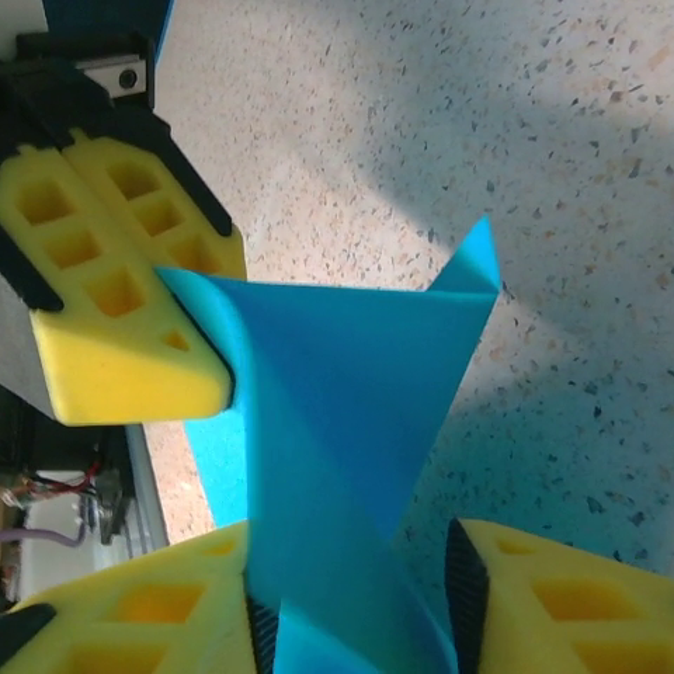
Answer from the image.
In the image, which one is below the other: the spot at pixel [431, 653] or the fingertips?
In the image, the spot at pixel [431, 653] is below the fingertips.

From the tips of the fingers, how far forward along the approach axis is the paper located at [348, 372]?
0.7 in or so.

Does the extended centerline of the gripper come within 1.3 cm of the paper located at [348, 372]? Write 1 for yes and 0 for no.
0

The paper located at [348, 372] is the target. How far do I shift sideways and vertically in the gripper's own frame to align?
It's 0.1 in left and 0.9 in up in the gripper's frame.

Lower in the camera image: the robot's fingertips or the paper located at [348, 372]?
The robot's fingertips are lower in the camera image.

